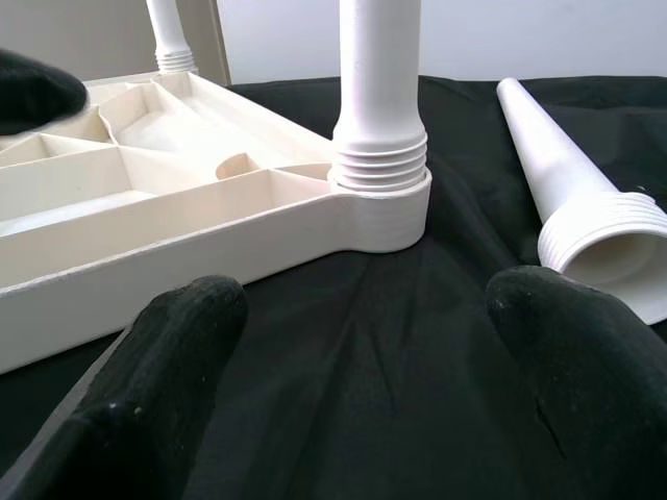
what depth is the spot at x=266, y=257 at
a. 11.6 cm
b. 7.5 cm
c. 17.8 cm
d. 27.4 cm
c. 17.8 cm

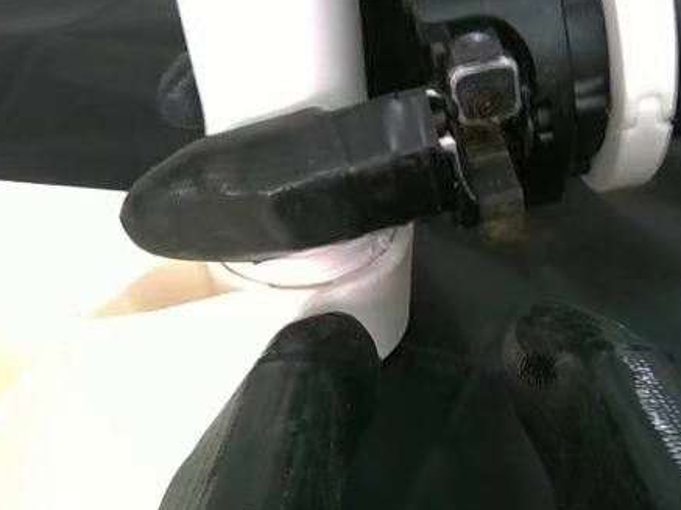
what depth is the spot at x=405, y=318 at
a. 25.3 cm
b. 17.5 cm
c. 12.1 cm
b. 17.5 cm

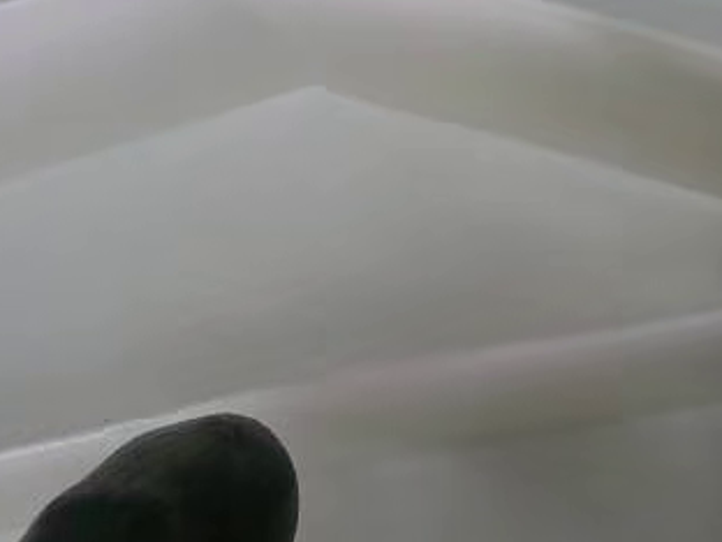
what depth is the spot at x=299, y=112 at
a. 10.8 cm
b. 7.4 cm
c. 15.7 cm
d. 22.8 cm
c. 15.7 cm

